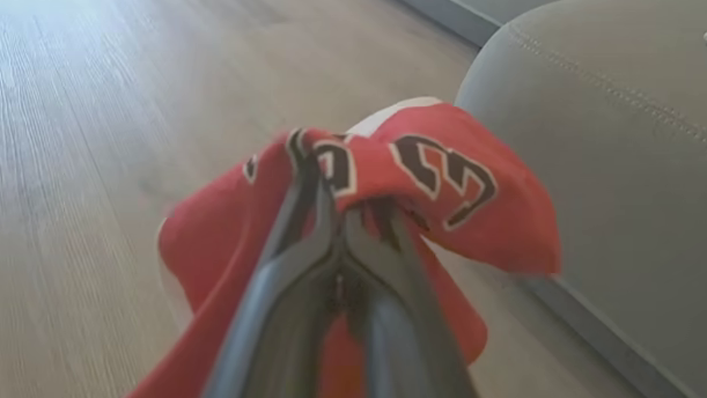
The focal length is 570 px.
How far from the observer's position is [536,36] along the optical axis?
0.591 metres

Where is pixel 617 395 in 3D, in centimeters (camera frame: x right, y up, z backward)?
(29.8, -22.0, -67.9)

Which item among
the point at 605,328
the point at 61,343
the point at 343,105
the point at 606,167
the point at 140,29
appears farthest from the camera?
the point at 140,29

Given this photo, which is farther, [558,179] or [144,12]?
[144,12]

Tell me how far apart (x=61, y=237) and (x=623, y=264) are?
2.341 feet

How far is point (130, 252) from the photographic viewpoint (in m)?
0.796

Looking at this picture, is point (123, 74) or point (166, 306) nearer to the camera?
point (166, 306)

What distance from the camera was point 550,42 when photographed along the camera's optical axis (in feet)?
1.895

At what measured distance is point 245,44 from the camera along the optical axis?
1.251 meters

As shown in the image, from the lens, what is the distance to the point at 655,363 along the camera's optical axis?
1.862 feet

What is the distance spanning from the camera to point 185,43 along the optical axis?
1247mm

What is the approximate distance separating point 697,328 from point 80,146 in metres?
0.911

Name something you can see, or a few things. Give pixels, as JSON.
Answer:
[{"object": "jersey", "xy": [419, 179]}]

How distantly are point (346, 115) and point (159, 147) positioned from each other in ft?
1.116

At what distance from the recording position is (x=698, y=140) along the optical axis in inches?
18.50

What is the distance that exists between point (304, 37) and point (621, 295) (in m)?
0.939

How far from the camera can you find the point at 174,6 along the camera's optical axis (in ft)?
4.549

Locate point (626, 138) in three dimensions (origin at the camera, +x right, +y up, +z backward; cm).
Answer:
(24.9, 5.5, -51.3)
